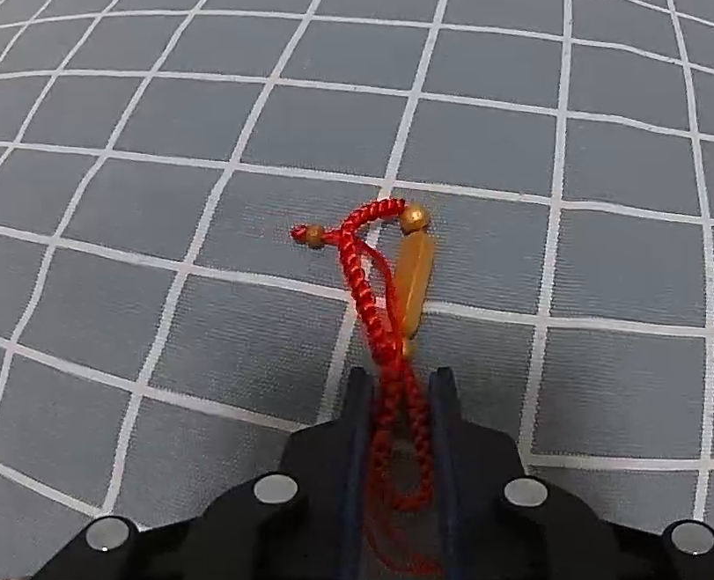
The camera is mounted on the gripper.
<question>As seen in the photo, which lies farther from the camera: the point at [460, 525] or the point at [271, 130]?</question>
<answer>point at [271, 130]</answer>
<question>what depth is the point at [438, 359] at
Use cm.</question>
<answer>13.4</answer>
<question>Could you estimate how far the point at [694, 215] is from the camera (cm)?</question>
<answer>14.4</answer>
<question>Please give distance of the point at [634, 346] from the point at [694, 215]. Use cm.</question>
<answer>5.1</answer>
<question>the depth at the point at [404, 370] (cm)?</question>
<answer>13.1</answer>
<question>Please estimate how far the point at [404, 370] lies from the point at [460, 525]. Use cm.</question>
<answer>5.8</answer>
